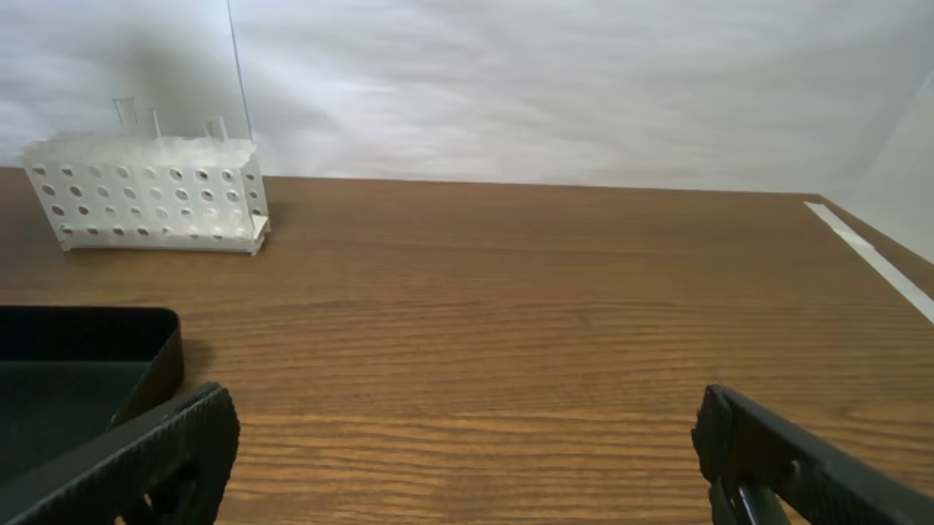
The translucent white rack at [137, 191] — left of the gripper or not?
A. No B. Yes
B
